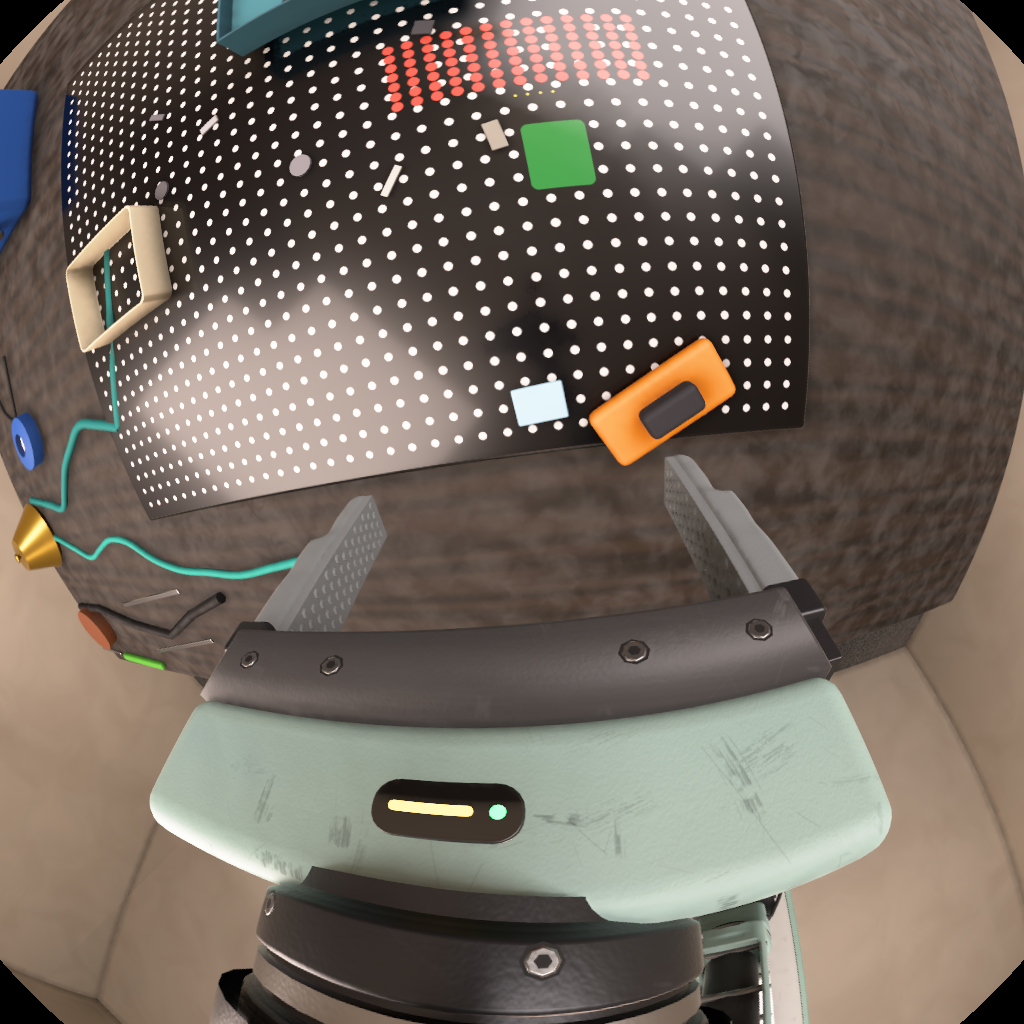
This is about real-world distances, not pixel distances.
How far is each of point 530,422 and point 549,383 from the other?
0.039 metres

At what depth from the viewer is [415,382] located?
1.127 feet

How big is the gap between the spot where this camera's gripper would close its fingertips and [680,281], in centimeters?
26.7

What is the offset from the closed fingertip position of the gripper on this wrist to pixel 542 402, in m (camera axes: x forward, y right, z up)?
(0.192, 0.024, 0.089)

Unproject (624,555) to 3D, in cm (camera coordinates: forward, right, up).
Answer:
(44.3, 12.5, -4.8)

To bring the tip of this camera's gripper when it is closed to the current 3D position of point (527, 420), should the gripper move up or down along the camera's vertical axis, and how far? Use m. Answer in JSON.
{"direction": "up", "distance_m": 0.075}

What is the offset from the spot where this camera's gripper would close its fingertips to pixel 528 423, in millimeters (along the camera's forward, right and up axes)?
(202, 13, 73)

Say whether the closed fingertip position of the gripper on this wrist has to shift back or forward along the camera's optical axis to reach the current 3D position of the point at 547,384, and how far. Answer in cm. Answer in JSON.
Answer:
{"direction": "forward", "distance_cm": 18.3}

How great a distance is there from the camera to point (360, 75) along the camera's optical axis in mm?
190

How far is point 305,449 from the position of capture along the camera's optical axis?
381 mm

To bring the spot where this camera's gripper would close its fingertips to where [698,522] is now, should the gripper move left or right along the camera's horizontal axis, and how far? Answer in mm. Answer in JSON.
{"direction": "right", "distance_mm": 51}

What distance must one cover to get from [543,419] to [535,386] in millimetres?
31

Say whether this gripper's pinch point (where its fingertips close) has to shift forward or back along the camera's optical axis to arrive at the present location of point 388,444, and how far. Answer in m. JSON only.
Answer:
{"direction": "forward", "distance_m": 0.223}

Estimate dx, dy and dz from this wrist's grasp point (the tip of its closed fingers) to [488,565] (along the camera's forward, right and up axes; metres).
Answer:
(0.306, -0.028, -0.065)

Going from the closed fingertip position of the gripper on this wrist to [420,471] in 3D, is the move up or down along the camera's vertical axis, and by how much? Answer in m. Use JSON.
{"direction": "up", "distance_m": 0.035}

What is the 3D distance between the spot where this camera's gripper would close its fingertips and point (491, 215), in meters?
0.258

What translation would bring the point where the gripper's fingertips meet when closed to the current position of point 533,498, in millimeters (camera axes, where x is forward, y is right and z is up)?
(259, 20, 8)

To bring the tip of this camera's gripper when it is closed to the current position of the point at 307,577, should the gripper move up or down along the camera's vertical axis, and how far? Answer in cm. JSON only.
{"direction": "down", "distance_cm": 2.5}

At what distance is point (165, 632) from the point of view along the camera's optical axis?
593 mm

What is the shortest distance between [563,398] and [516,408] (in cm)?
4.2
